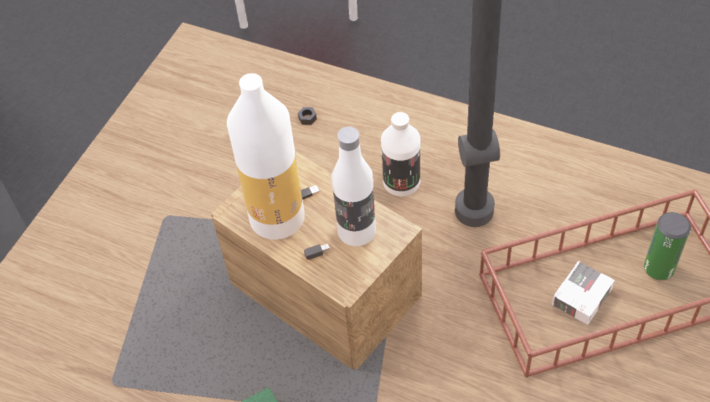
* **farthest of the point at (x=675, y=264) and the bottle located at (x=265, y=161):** The point at (x=675, y=264)
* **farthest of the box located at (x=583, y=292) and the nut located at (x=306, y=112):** The nut
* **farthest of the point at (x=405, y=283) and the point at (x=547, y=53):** The point at (x=547, y=53)
